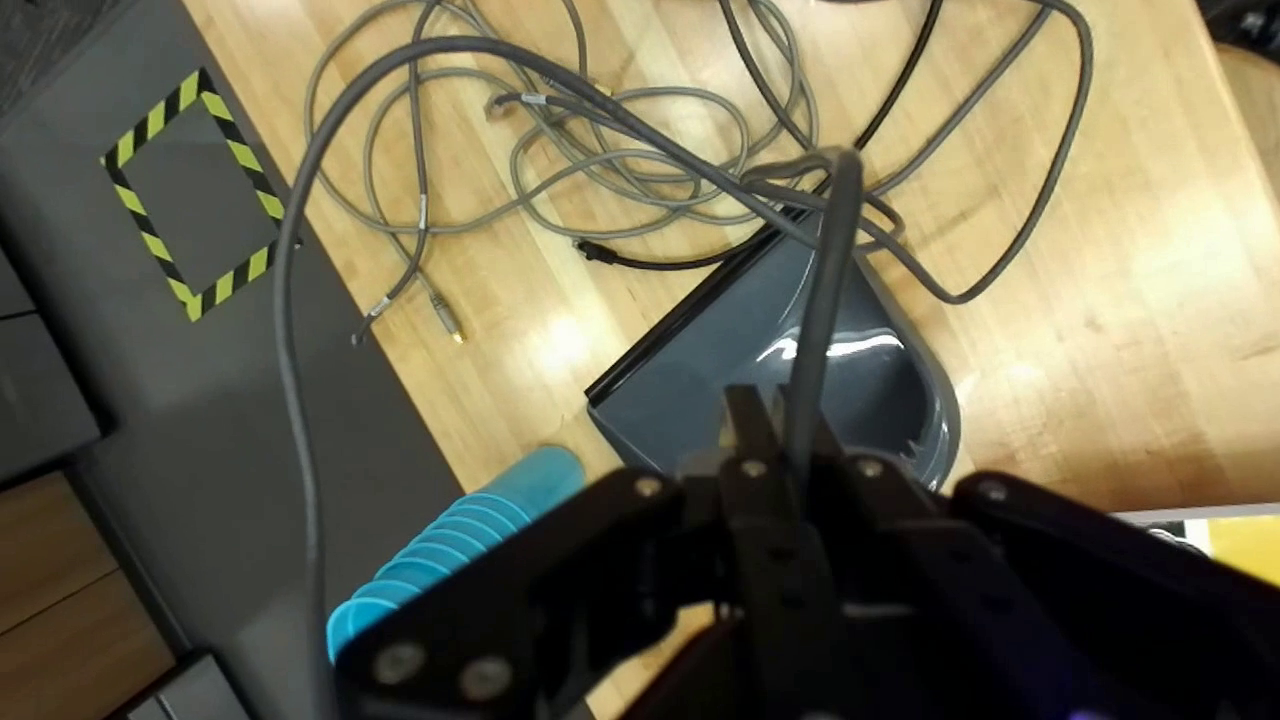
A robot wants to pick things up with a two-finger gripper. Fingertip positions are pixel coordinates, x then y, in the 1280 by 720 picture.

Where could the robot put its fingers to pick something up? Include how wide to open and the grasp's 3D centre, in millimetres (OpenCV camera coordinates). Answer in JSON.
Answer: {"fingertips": [[517, 147], [552, 63]], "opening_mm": 63, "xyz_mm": [-75, -179, 516]}

